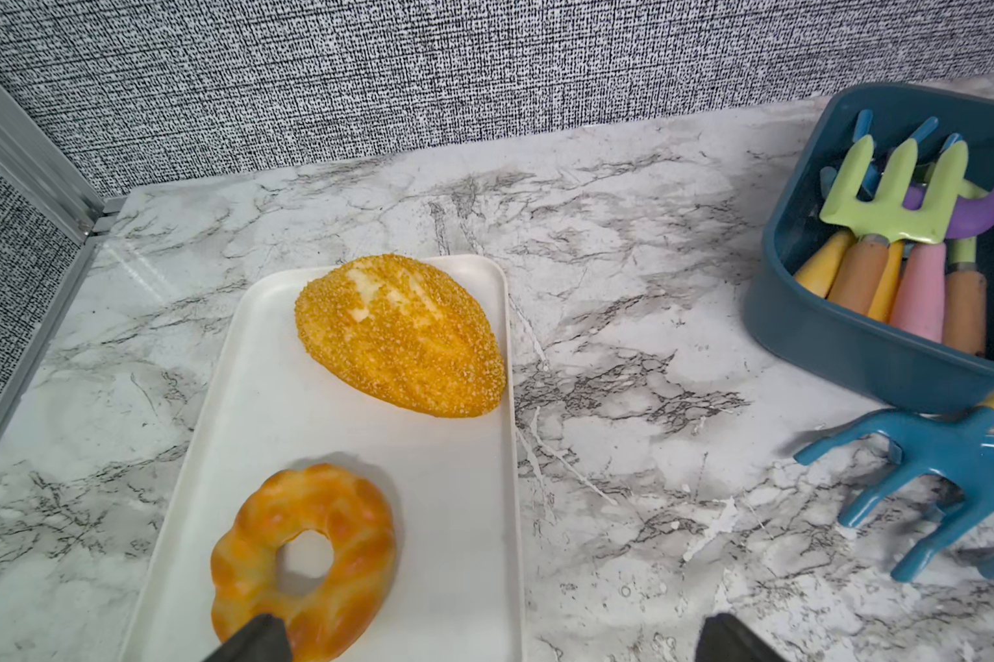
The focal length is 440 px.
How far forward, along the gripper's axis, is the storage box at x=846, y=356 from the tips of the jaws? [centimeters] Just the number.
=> 17.7
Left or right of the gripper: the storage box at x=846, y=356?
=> right
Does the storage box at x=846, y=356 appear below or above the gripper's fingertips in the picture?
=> above
